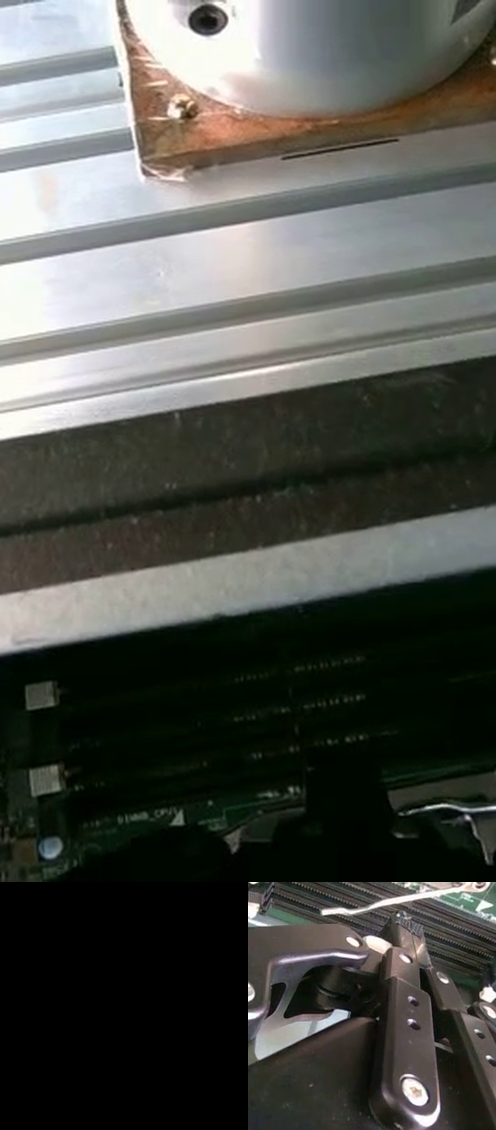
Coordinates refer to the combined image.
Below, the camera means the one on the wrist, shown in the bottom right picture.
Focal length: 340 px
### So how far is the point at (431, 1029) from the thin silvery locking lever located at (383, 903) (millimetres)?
approx. 111 millimetres

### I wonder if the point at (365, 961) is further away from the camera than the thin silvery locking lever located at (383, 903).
no

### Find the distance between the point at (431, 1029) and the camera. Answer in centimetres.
approx. 8.3 centimetres

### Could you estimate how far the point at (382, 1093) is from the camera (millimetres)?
approx. 59 millimetres

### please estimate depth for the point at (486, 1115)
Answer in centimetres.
approx. 6.7 centimetres

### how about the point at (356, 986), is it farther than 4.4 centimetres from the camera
yes

